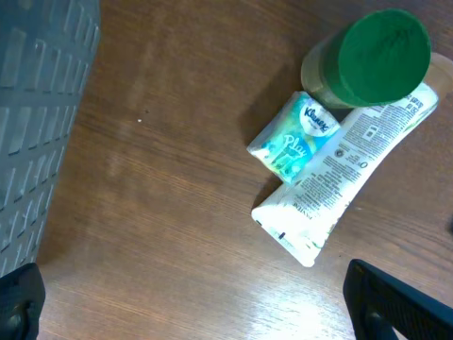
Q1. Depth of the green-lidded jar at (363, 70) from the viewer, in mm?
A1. 218

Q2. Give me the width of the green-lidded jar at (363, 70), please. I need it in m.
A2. 0.062

